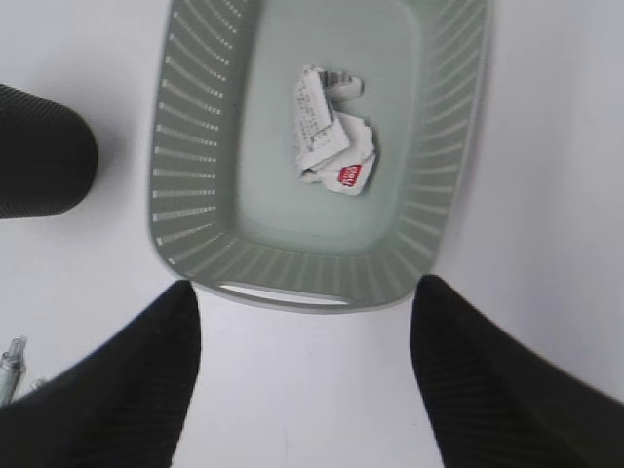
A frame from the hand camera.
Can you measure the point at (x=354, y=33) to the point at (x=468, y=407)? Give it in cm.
27.2

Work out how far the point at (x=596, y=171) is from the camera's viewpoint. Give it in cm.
30.9

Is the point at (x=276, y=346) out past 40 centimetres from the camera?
No

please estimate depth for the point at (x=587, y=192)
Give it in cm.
31.0

